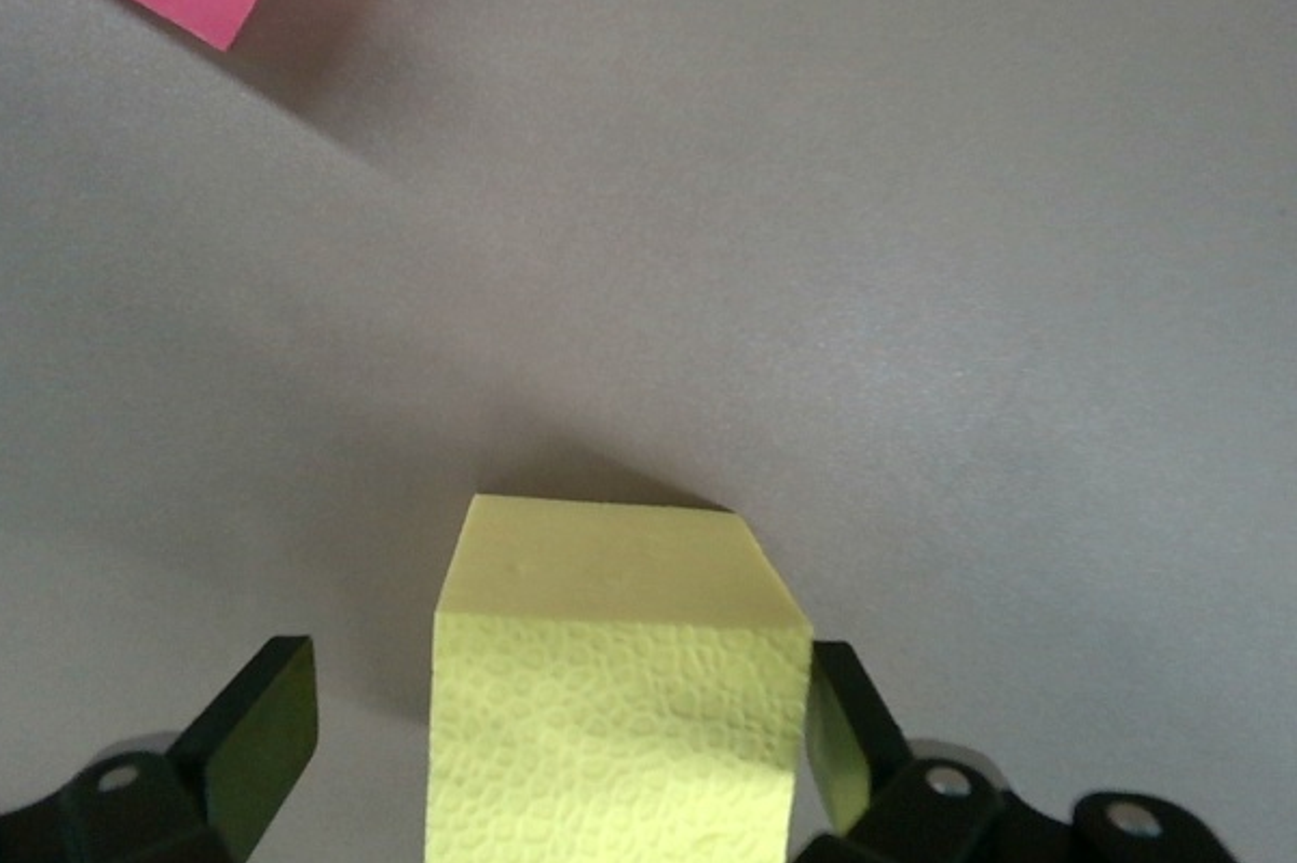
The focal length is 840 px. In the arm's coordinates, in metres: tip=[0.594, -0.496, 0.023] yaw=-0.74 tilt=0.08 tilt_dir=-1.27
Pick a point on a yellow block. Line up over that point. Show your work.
Yellow block: at (618, 697)
Going straight down, the gripper lands at: (560, 687)
Error right in the picture ≈ 0.009 m
Error up in the picture ≈ 0.017 m
Picture right, in the arm's axes = (cos(yaw), sin(yaw)) = (cos(-0.74), sin(-0.74)) = (0.738, -0.674)
Picture up, in the arm's axes = (-sin(yaw), cos(yaw)) = (0.674, 0.738)
Move = error right × picture right + error up × picture up = 0.009 × (0.738, -0.674) + 0.017 × (0.674, 0.738) = (0.018, 0.006) m
Goal = tip + move = (0.594, -0.496) + (0.018, 0.006) = (0.612, -0.490) m
Length of the move = √(0.018² + 0.006²) = 0.019 m
Lined up already (within 0.02 m)? 0.019 < 0.02, so yes
